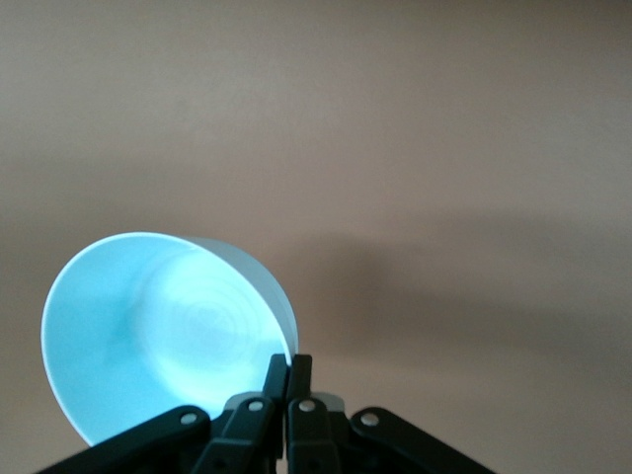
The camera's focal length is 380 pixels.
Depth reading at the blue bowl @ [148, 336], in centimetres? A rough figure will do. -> 20
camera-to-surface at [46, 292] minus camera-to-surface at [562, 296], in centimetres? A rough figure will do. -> 8
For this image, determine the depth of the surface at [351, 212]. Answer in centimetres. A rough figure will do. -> 36
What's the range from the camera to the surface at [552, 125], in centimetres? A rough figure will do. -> 32
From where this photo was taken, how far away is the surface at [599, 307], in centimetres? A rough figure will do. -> 34
